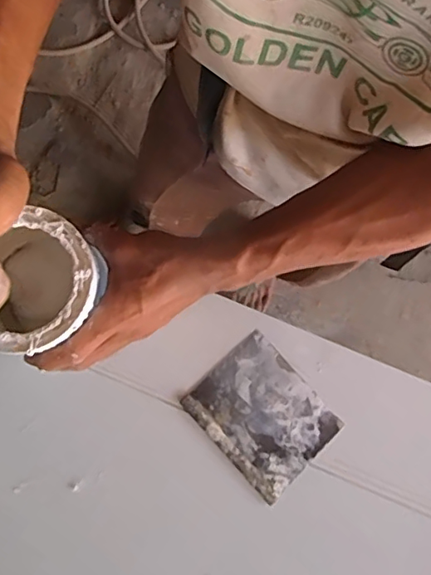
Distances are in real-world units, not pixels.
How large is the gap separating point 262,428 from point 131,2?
4.327ft

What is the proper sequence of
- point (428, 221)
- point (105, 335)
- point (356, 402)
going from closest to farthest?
1. point (428, 221)
2. point (105, 335)
3. point (356, 402)

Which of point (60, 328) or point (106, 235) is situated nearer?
point (60, 328)

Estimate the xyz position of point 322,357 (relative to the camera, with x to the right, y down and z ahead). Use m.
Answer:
(0.101, 0.064, 0.527)

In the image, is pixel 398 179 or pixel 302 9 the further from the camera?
pixel 398 179

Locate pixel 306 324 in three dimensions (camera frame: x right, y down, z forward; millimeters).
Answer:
(219, 84, 1343)

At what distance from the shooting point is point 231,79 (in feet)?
1.283

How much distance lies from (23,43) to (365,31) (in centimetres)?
22.3

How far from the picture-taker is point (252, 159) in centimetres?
54.1

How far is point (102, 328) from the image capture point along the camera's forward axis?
0.425 meters

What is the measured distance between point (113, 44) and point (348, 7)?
4.126 ft

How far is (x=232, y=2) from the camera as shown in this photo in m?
0.325

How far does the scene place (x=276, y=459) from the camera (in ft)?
1.683

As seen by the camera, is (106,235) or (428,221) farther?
(106,235)

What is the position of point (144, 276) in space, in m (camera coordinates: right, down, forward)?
(-0.058, -0.010, 0.432)

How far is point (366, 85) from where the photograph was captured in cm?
36.6

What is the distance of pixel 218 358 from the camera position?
1.721 ft

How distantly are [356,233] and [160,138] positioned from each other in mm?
410

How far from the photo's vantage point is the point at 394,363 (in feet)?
4.326

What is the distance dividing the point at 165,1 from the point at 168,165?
0.963 m

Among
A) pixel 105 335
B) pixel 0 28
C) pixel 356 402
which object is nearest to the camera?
pixel 0 28

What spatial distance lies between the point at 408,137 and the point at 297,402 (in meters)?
0.272

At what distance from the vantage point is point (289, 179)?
1.756 feet
